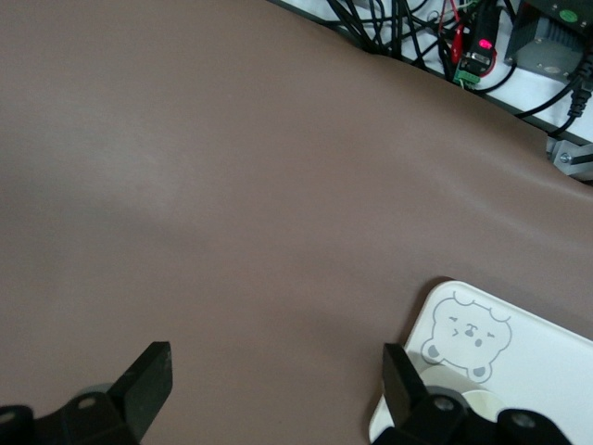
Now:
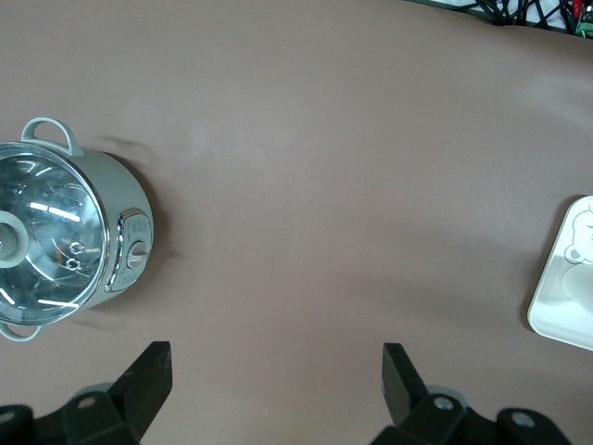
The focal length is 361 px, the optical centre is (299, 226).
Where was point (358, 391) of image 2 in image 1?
out of view
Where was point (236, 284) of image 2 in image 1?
out of view
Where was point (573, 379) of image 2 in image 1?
out of view
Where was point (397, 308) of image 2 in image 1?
[201, 401]
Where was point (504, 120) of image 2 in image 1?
[365, 169]
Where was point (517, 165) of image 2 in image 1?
[376, 229]
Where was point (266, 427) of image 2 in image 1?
out of view
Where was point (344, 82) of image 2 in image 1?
[166, 85]
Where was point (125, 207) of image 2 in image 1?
out of view
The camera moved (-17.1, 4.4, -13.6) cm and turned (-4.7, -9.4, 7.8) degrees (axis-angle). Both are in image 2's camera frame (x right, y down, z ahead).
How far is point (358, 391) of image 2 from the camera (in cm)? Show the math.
Same point in image 1: out of view, so can't triangulate
Depth ≈ 58.8 cm
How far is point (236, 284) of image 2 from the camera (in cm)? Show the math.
Same point in image 1: out of view, so can't triangulate
Depth ≈ 58.6 cm
